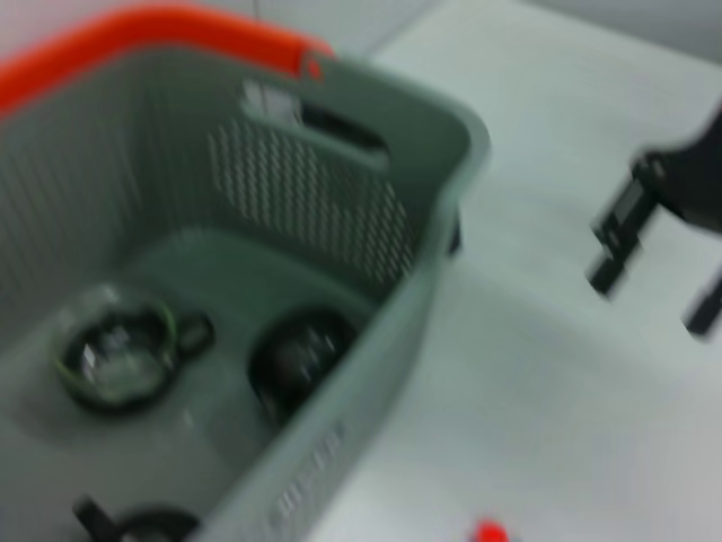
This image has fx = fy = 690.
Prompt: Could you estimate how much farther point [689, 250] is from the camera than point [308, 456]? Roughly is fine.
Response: Around 25 cm.

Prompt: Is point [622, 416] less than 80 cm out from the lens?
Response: Yes.

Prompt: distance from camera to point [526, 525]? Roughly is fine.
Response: Around 41 cm.

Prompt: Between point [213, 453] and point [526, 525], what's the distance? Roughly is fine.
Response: Around 19 cm.

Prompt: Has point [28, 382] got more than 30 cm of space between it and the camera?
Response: Yes.

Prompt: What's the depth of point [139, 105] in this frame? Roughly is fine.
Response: Around 46 cm.

